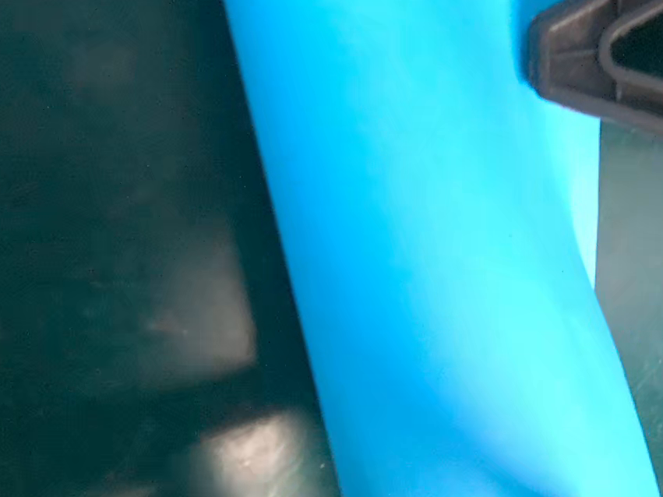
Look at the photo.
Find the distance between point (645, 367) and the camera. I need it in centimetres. Looks like 16.2 centimetres.
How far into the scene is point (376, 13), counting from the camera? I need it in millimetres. That's 76 millimetres.
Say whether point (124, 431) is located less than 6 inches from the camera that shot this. yes
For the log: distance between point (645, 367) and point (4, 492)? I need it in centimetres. Straight line: 17.1 centimetres.
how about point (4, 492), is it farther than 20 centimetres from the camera no
